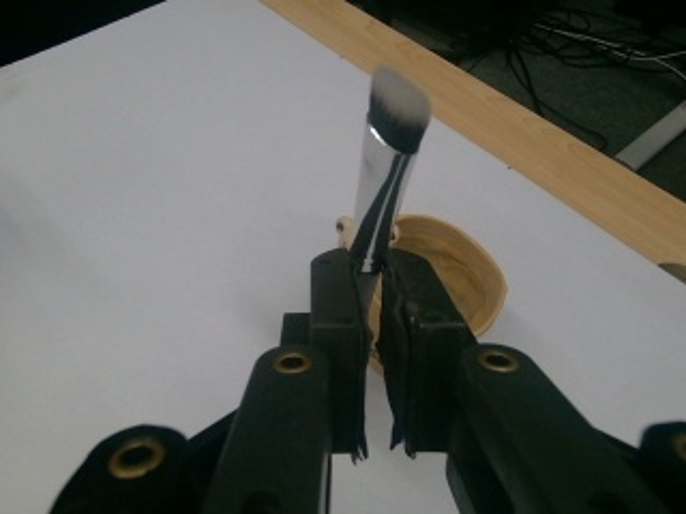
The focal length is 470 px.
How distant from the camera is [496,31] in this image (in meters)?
1.664

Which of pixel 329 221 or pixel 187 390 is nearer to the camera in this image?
pixel 187 390

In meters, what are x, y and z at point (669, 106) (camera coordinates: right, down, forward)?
(1.045, -0.484, 1.521)

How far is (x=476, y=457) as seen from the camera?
0.067 m

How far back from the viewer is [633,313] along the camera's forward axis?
1.047 feet

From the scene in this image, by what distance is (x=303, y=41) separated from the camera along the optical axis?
0.475m

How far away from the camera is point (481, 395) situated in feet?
0.210

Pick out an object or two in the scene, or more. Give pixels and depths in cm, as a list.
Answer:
- brush [386, 161]: 8.6 cm
- open pot [455, 266]: 26.9 cm

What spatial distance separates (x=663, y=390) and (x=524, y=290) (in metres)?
0.099

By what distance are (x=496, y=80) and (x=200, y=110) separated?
1.383 metres

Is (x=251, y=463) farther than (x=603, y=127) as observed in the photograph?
No

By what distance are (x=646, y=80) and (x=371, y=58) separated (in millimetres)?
1527

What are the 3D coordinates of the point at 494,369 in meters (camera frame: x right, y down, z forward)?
(0.022, 0.016, 0.069)

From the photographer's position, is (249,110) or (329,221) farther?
(249,110)

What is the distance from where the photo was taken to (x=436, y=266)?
0.279m

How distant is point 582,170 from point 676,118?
1342 mm

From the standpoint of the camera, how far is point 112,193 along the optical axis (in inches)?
13.88

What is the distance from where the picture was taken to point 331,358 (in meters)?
0.076
